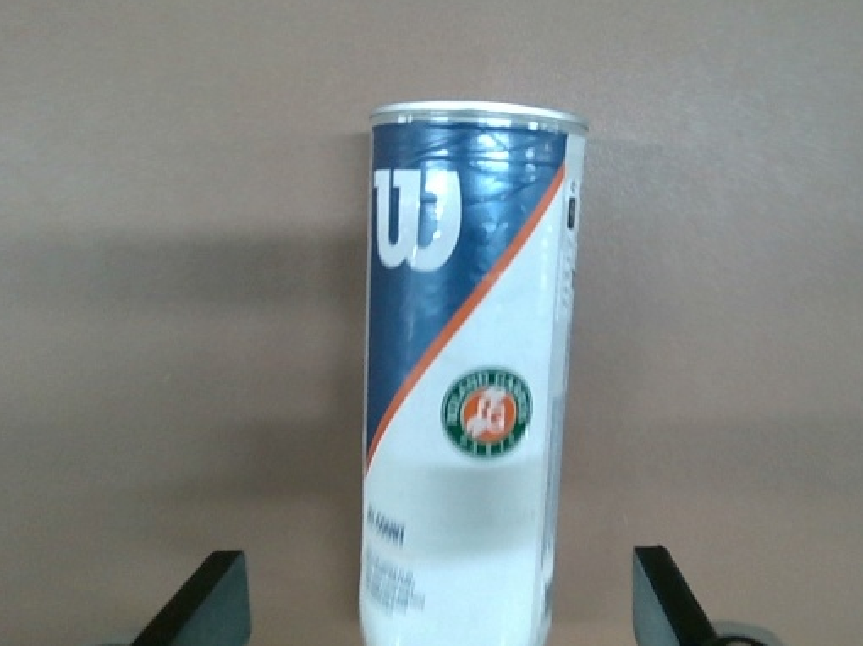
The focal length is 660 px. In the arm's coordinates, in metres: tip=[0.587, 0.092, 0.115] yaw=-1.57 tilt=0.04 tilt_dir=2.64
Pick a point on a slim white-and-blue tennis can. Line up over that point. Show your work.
Slim white-and-blue tennis can: pixel (466, 423)
Spot straight below the gripper: (451, 492)
Offset right in the picture ≈ 0.005 m
Offset up in the picture ≈ 0.023 m
Picture right, in the arm's axes = (cos(yaw), sin(yaw)) = (cos(-1.57), sin(-1.57)) = (0.001, -1.000)
Picture up, in the arm's axes = (-sin(yaw), cos(yaw)) = (1.000, 0.001)
Move = offset right * picture right + offset up * picture up = 0.005 * (0.001, -1.000) + 0.023 * (1.000, 0.001) = (0.023, -0.005) m
Target = tip + move = (0.587, 0.092) + (0.023, -0.005) = (0.610, 0.087) m
Distance to move = sqrt(0.023^2 + (-0.005)^2) = 0.024 m
Lined up before moving (within 0.02 m)? 0.024 >= 0.02, so no
